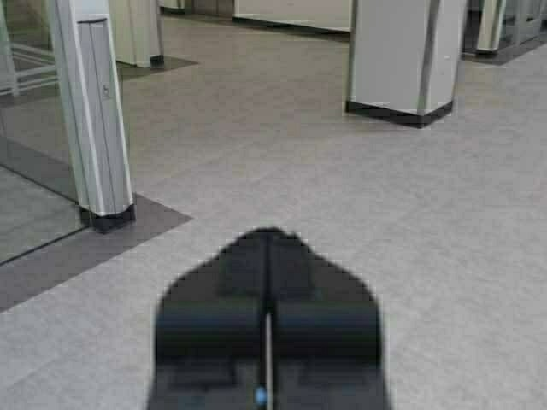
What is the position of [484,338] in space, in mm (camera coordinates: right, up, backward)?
(708, -399, -1899)

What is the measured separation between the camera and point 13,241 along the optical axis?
2.300m

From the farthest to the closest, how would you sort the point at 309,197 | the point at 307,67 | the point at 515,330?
the point at 307,67 → the point at 309,197 → the point at 515,330

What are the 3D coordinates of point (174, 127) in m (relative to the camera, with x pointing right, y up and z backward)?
(-0.678, 0.637, -3.887)

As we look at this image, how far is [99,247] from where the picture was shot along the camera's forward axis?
2419 mm

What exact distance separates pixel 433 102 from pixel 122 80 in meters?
2.643

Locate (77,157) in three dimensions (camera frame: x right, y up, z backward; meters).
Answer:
(-0.831, 0.266, -2.398)

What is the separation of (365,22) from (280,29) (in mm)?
4011

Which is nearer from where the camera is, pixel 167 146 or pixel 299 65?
pixel 167 146

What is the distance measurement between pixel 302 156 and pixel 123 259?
4.719 feet

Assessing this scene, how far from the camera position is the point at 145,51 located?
17.888 feet

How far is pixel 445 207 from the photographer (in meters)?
2.797

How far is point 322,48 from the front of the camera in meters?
6.530

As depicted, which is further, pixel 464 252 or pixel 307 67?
pixel 307 67

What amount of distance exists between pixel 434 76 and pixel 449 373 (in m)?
2.607

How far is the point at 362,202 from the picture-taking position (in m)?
2.838

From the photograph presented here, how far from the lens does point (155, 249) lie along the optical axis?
2402mm

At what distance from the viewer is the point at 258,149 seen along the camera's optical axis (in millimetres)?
3504

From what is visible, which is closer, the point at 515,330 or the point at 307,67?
the point at 515,330

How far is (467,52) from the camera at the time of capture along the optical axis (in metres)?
6.264

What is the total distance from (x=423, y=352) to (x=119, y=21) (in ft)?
15.679

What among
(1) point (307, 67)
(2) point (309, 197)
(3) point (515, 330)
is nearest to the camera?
(3) point (515, 330)

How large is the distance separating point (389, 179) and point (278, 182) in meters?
0.610
